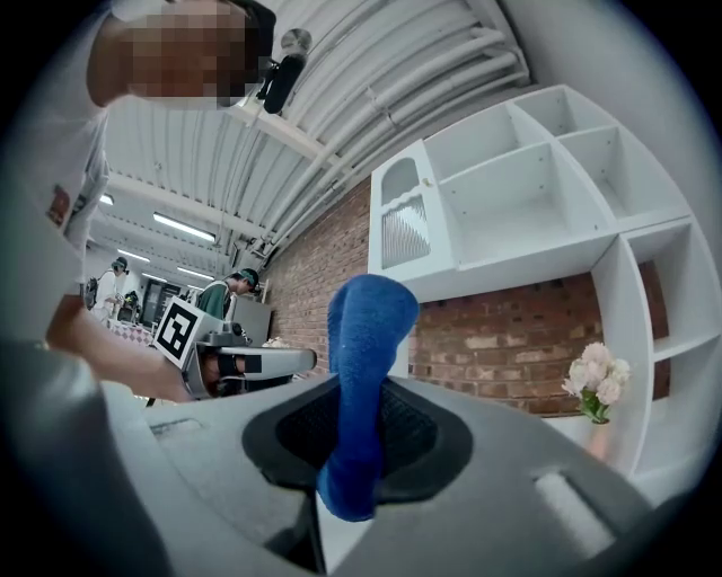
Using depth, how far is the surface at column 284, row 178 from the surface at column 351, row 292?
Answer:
about 2.39 meters
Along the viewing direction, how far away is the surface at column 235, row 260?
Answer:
about 3.33 meters
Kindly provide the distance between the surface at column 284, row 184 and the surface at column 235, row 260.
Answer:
about 2.48 meters
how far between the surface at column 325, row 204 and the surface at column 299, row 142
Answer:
about 0.70 meters
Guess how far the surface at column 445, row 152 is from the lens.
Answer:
about 0.62 meters
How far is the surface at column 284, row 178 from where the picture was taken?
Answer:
about 1.82 meters
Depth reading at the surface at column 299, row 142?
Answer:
about 1.23 meters
